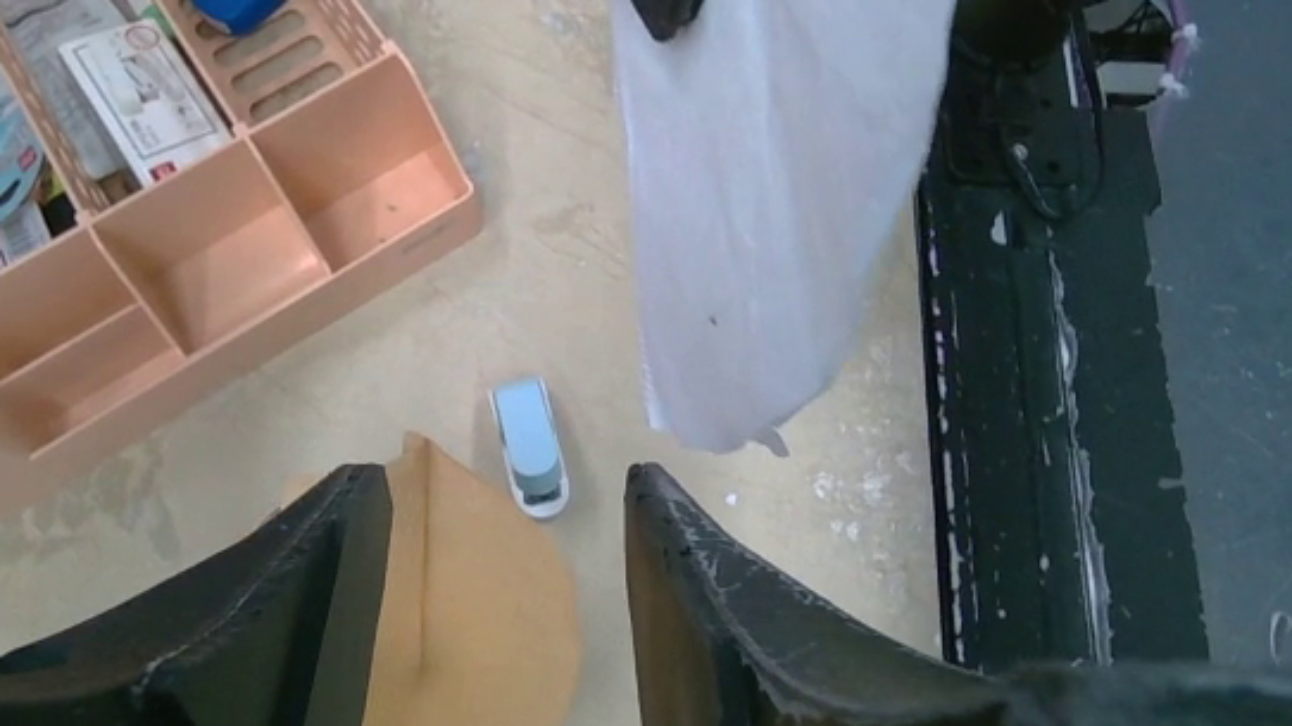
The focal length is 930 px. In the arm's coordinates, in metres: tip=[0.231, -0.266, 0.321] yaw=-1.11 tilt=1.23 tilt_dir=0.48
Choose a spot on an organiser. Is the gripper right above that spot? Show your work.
Organiser: at (22, 372)
Where the gripper would land: (543, 592)
Error right in the image ≈ -0.244 m
Error up in the image ≈ 0.112 m
Image right, in the arm's axes = (cos(yaw), sin(yaw)) = (cos(-1.11), sin(-1.11)) = (0.445, -0.896)
Image up, in the arm's axes = (-sin(yaw), cos(yaw)) = (0.896, 0.445)
Move = error right * image right + error up * image up = -0.244 * (0.445, -0.896) + 0.112 * (0.896, 0.445) = (-0.008, 0.268) m
Target = tip + move = (0.231, -0.266) + (-0.008, 0.268) = (0.223, 0.002) m
Distance to move = sqrt((-0.008)^2 + 0.268^2) = 0.268 m
Lined up (within 0.02 m)? 0.268 >= 0.02, so no
